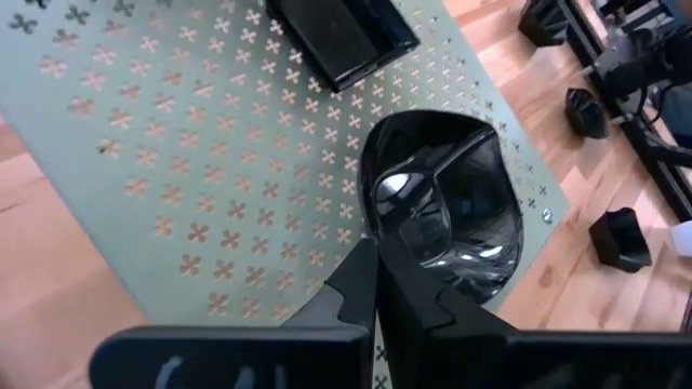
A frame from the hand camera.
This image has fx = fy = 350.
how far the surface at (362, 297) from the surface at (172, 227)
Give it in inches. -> 3.1 inches.
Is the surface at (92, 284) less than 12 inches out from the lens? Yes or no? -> Yes.
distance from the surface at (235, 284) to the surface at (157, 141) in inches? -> 2.3 inches.
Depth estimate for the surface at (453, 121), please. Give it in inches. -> 6.5 inches.
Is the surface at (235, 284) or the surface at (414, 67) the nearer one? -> The surface at (235, 284).
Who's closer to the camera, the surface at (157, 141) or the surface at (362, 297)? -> The surface at (362, 297).
